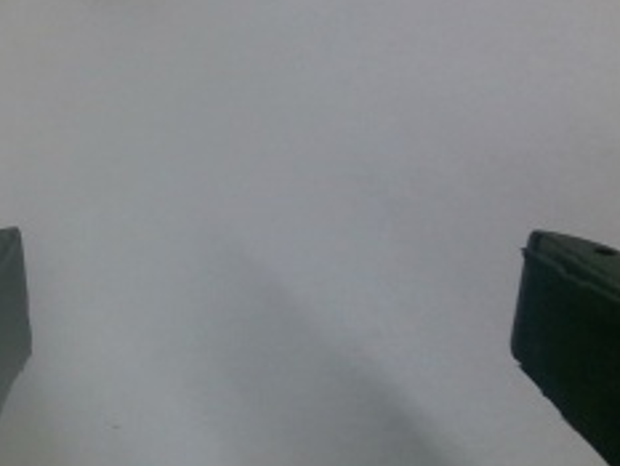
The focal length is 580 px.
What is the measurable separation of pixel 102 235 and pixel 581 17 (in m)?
0.187

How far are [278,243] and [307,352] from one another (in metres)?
0.035

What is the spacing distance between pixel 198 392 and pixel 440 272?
74 mm

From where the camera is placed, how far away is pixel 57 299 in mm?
162

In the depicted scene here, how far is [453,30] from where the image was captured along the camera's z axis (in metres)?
0.223

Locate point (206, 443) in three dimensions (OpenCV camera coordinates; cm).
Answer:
(-2.6, 5.2, 14.2)

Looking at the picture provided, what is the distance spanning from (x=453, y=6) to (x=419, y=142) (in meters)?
0.071

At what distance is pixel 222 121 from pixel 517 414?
125 millimetres

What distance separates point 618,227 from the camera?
0.580 feet

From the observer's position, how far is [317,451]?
0.465 feet

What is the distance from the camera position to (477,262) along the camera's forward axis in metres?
0.171

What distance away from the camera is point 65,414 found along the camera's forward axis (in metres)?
0.145

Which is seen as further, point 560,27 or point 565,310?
point 560,27

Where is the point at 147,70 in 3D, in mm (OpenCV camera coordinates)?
(-62, -62, 213)

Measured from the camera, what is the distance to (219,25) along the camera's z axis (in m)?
0.226

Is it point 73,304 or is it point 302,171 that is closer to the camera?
point 73,304

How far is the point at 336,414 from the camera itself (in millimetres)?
147

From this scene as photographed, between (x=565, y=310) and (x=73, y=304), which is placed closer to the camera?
(x=565, y=310)

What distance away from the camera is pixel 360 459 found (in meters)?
0.141

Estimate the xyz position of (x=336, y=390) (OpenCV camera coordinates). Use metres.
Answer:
(0.006, 0.040, 0.150)

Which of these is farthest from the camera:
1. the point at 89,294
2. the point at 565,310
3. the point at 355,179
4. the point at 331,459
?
the point at 355,179

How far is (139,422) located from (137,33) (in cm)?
15.5

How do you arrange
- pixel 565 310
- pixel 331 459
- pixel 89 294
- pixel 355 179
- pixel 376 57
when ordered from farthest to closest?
pixel 376 57 → pixel 355 179 → pixel 89 294 → pixel 331 459 → pixel 565 310
